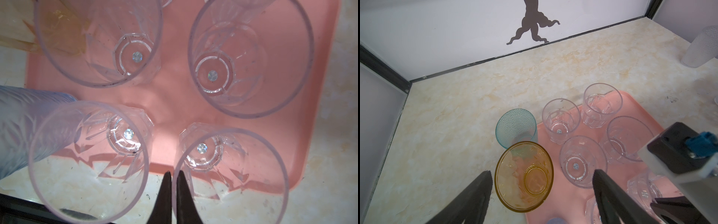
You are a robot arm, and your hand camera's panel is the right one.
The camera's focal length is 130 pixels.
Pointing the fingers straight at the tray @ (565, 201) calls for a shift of 0.054 m right and 0.202 m down.
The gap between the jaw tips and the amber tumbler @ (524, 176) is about 0.227 m.
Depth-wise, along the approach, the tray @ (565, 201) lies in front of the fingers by 0.091 m.
